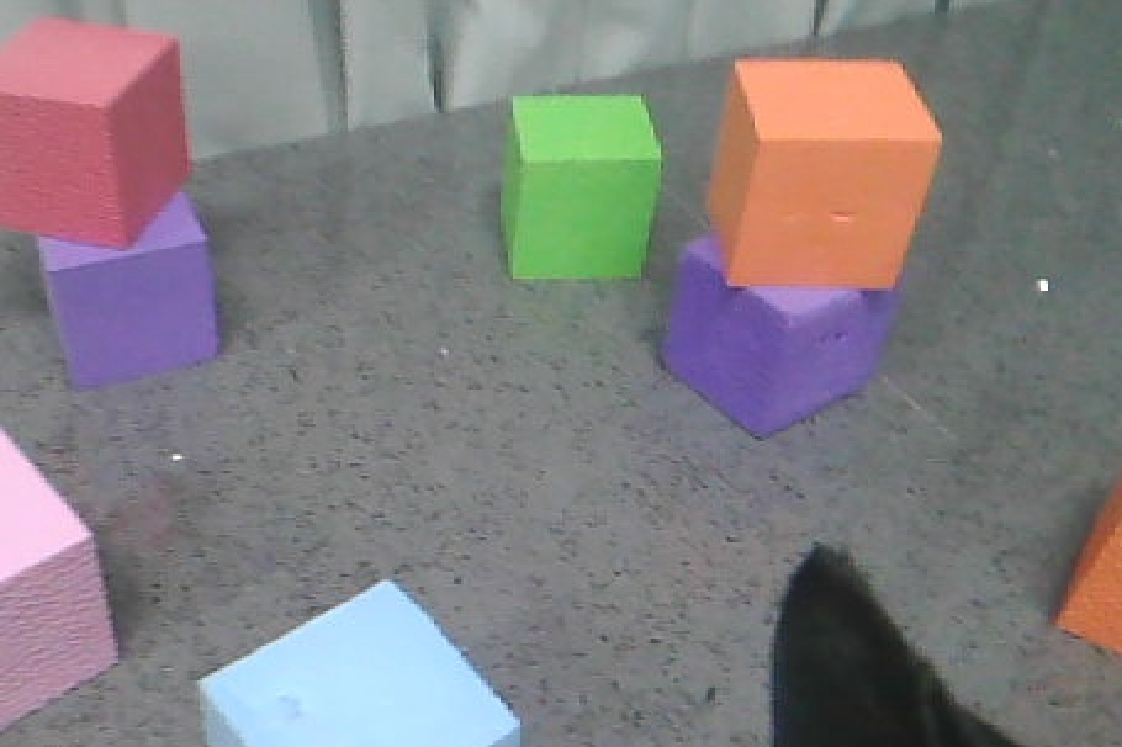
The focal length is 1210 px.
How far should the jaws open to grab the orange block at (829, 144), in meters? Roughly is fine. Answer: 0.07 meters
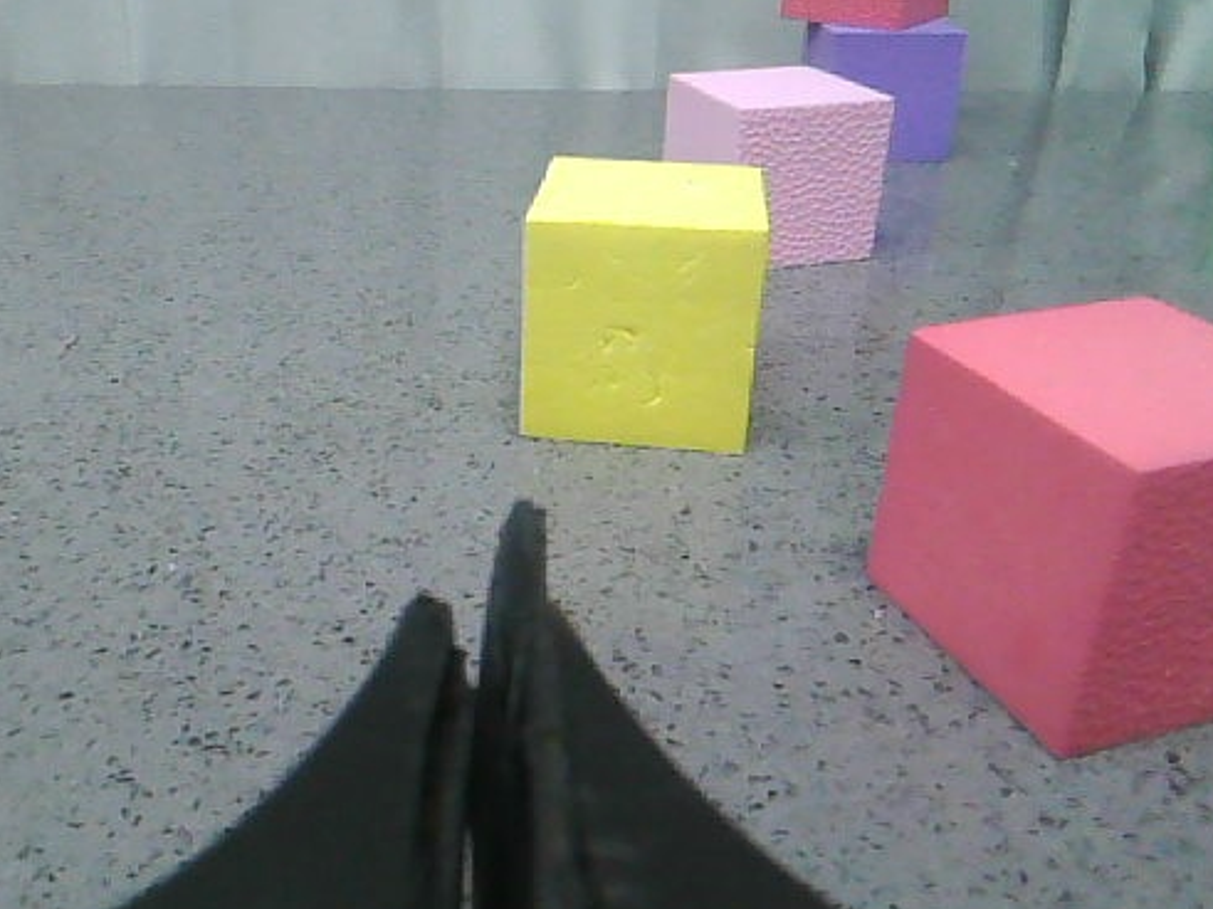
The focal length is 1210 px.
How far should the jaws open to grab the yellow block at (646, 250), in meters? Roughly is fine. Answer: 0.06 meters
